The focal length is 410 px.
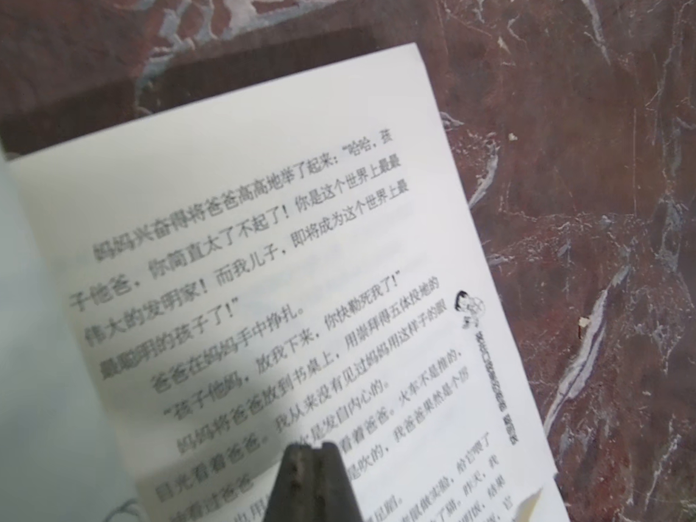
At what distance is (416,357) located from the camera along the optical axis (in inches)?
5.30

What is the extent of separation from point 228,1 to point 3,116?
68mm

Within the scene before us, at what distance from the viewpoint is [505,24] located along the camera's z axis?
0.621 ft

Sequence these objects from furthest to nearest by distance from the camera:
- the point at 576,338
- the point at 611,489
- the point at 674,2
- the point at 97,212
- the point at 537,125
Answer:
the point at 674,2 > the point at 611,489 > the point at 576,338 > the point at 537,125 > the point at 97,212

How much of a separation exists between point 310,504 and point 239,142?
7.8 centimetres

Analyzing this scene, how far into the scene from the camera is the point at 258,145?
0.107 meters

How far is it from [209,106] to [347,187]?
0.144ft

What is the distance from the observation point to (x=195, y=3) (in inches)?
4.37

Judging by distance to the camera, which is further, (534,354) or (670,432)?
(670,432)

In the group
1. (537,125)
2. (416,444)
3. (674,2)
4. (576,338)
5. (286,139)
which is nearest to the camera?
(286,139)

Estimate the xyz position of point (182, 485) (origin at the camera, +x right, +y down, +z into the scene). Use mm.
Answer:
(-39, 48, 95)

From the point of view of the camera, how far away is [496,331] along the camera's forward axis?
0.520 ft

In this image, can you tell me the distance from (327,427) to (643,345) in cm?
23.5

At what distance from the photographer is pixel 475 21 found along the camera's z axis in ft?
0.585

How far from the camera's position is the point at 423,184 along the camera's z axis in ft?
0.450

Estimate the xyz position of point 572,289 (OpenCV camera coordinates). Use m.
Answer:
(0.113, 0.013, 0.224)

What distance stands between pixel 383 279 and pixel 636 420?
223mm

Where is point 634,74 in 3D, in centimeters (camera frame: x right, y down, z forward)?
(17.2, -10.7, 25.8)

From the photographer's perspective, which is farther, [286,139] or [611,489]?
[611,489]

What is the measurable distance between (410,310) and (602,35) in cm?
20.9

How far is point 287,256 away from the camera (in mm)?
108

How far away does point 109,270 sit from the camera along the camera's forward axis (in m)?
0.086

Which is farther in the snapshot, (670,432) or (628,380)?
(670,432)
